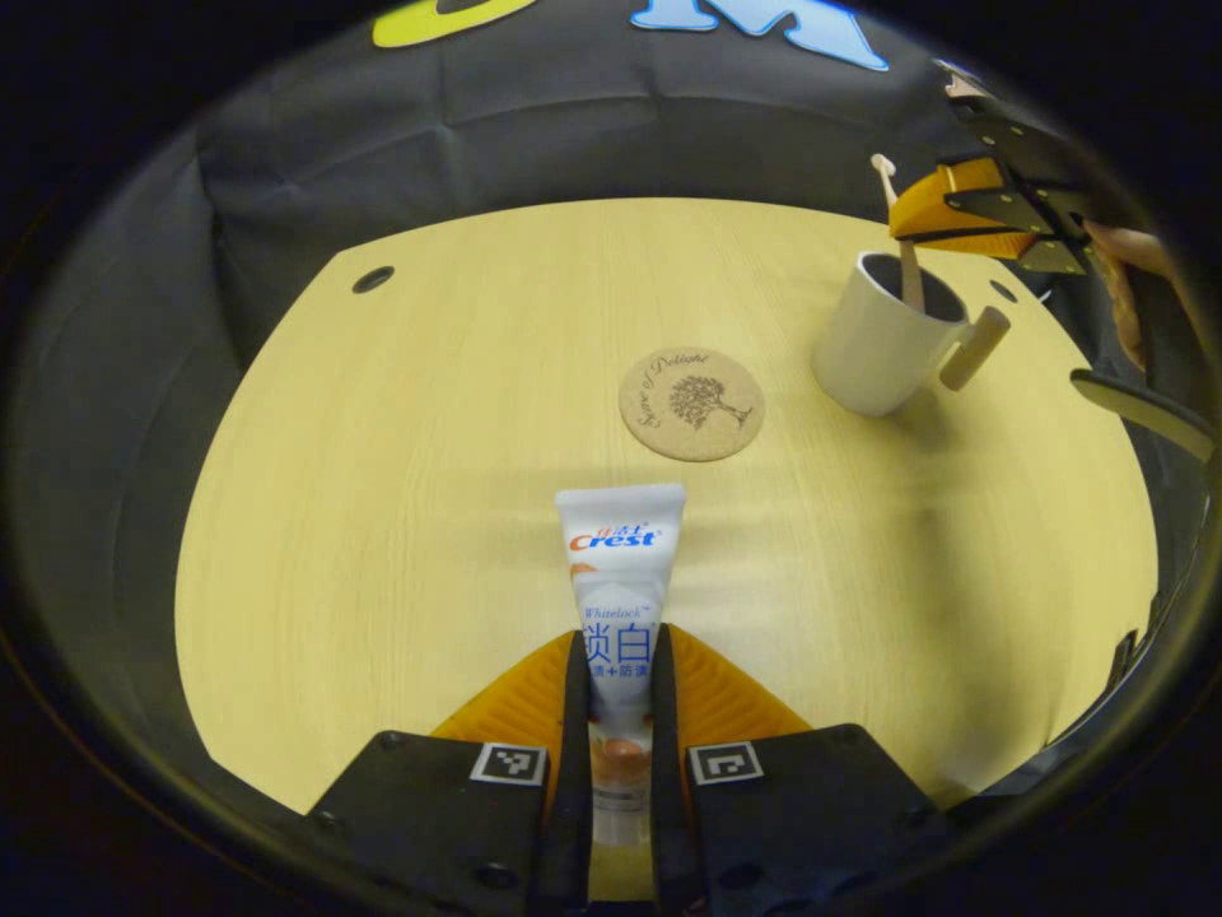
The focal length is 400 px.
<question>need width of the round cork coaster at (690, 396)</question>
<answer>roughly 97 millimeters</answer>
<question>I need to know which is nearer the camera, the white toothpaste tube at (623, 520) or the white cup at (882, 345).</question>
<answer>the white toothpaste tube</answer>
<question>Give the depth of the round cork coaster at (690, 396) relative to the camera.</question>
<answer>roughly 258 millimeters</answer>
<question>Estimate how far the white toothpaste tube at (623, 520) lies from the white cup at (882, 345) in the physical scene.</question>
<answer>roughly 196 millimeters</answer>
